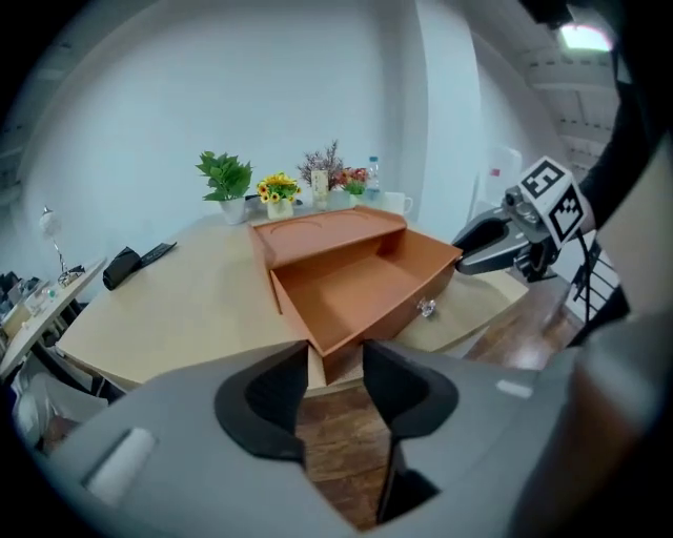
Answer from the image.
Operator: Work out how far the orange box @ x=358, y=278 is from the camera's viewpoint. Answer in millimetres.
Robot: 248 millimeters
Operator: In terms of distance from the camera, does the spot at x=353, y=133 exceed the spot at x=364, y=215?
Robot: yes
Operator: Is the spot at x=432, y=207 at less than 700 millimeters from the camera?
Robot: no
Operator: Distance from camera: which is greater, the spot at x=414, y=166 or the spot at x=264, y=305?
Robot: the spot at x=414, y=166
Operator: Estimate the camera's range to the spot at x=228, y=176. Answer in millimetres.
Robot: 486 millimeters
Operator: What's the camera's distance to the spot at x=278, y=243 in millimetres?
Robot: 210 millimeters
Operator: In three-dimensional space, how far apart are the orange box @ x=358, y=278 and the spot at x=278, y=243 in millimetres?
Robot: 131 millimeters
